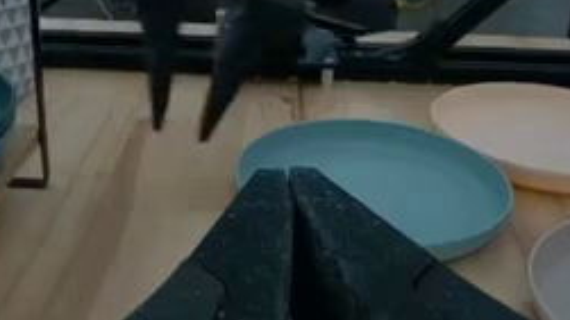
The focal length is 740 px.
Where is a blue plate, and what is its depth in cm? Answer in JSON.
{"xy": [423, 180], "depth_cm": 54.1}
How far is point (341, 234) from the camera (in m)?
0.083
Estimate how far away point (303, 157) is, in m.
0.576
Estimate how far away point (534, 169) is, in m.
0.536
